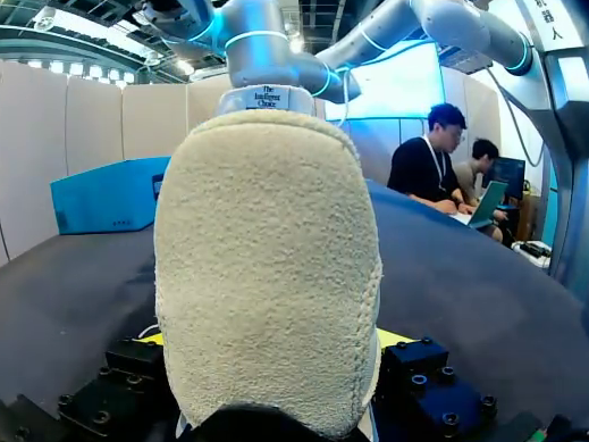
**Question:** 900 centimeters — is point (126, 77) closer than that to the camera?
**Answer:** yes

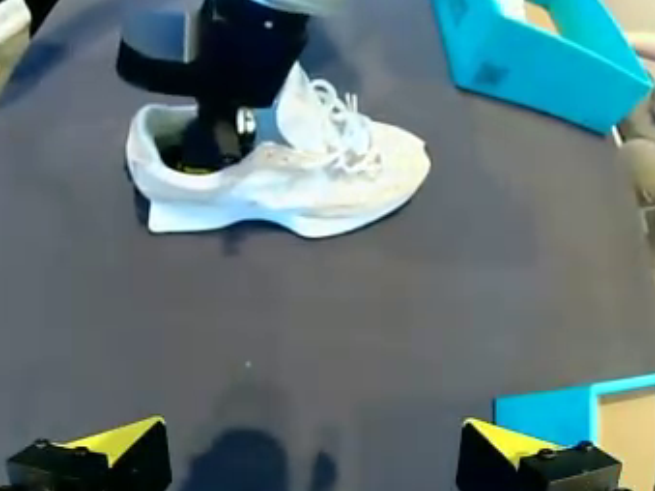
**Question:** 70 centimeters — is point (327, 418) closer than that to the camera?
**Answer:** yes

